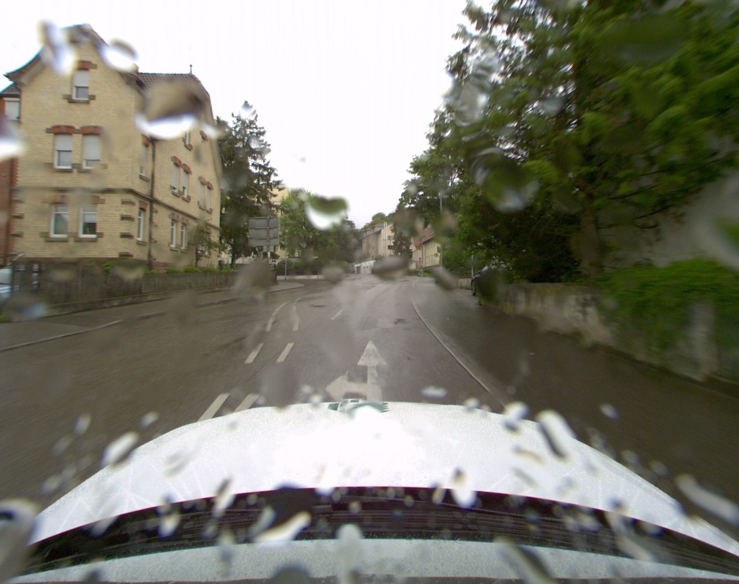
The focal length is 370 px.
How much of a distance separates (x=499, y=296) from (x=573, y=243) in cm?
295

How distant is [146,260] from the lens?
17.0 meters

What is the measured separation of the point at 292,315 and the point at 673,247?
9418mm

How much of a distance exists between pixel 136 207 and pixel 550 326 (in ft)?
56.0

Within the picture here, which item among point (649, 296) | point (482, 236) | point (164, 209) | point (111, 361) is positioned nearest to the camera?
point (649, 296)

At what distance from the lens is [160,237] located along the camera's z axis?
18.1 m

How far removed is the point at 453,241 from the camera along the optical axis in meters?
12.5

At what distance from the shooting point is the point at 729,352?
4.59 meters

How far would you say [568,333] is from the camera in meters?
7.60

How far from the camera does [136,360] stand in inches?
240

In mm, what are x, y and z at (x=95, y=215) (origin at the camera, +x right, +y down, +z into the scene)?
(-11904, -3296, 15304)

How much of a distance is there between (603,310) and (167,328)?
945 centimetres

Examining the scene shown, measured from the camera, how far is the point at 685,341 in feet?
15.8

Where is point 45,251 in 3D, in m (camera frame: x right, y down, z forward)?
(-14.03, -1.74, 15.25)

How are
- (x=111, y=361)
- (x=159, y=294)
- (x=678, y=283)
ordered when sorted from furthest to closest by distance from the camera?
(x=159, y=294) → (x=111, y=361) → (x=678, y=283)

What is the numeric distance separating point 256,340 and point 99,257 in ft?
40.7

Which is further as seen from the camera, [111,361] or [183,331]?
[183,331]

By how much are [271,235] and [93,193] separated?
493 inches

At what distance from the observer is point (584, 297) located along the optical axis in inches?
277

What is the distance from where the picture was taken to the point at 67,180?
15.3m

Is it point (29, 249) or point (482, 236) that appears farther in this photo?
point (29, 249)

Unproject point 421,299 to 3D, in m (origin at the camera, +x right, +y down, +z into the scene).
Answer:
(2.17, 0.27, 15.82)

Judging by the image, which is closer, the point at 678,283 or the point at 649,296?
the point at 678,283
